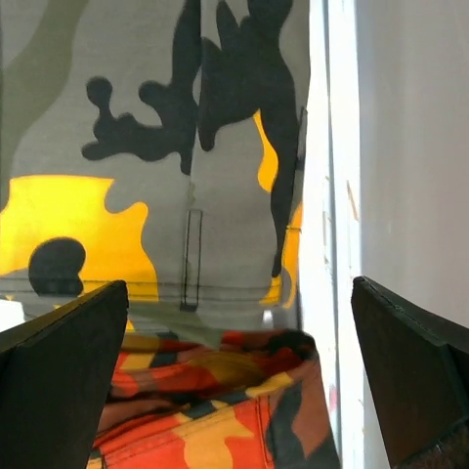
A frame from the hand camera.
Q: In 3D, how far are the fingertips from the camouflage garment @ (121, 139)?
A. 10.9 centimeters
B. 6.0 centimeters
A: A
